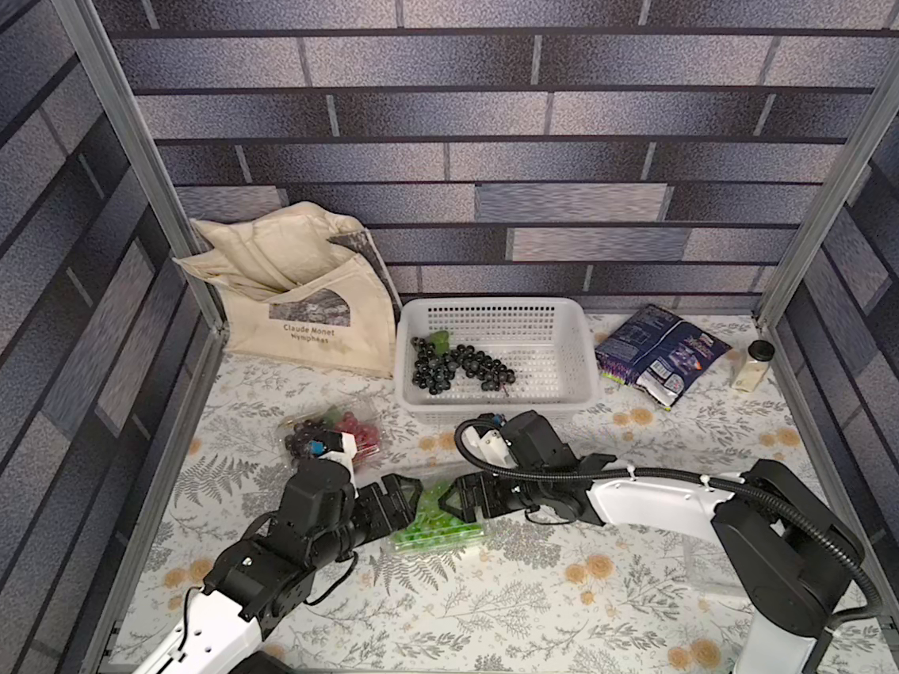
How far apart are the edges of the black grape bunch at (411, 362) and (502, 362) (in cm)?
17.6
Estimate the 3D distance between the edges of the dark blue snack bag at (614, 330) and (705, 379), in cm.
19.7
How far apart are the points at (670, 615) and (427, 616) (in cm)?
35.8
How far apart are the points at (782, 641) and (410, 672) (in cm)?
48.8
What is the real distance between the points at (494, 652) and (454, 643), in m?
0.06
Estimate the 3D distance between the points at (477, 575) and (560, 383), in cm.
40.5
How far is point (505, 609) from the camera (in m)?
0.85
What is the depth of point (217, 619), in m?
0.51
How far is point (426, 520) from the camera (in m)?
0.87
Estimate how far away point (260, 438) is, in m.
1.05
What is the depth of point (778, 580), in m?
0.48
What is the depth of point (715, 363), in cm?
114.5
